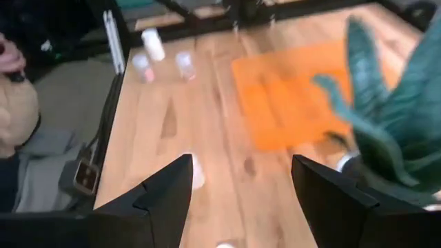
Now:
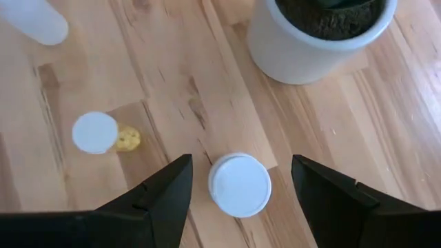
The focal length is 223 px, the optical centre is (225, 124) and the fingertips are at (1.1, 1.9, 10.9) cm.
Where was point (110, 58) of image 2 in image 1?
[225, 204]
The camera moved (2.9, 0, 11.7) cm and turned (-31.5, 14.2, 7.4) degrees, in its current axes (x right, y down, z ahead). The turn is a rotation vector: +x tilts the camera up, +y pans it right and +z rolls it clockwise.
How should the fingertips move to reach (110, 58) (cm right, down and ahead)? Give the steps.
In image 1: (225, 204)
Lens distortion: small
With the camera's turn undone = (225, 204) rotated by (31.5, -14.2, -7.4) degrees = (171, 81)
Disparity in x = 171 - 110 = 61 px
Pixels from centre = 171 - 225 = -54 px
Depth = (focal length * move right - pixels from centre * move ahead) / disparity = (223 * 2.9 - (-54) * 11.7) / 61 = (646.7 - (-631.8)) / 61 = 1278.5 / 61 = 21.0 cm
Right of the camera = (x - centre x) * depth / focal length = (110 - 225) * 21.0 / 223 = -10.8 cm
Down from the camera = (y - centre y) * depth / focal length = (58 - 124) * 21.0 / 223 = -6.2 cm
Offset = (right, down, depth) - fingertips = (-10.8, -6.2, 21.0) - (1.1, 1.9, 10.9) = (-11.9, -8.1, 10.1) cm
If I closed now, would that point be between the fingertips? no
